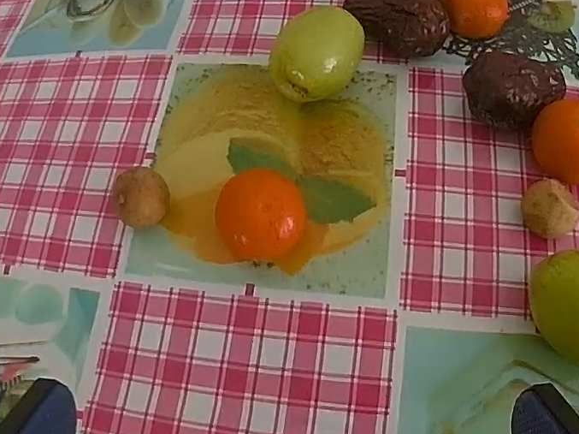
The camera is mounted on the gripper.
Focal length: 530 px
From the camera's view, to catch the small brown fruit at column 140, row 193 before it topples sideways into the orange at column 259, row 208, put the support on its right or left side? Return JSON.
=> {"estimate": "right"}
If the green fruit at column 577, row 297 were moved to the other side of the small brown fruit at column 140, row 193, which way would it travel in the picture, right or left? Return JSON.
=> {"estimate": "left"}
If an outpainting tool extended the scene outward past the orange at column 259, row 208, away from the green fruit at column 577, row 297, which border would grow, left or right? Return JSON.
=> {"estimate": "left"}
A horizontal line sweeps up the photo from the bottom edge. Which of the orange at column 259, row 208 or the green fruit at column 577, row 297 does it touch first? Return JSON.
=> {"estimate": "the green fruit"}
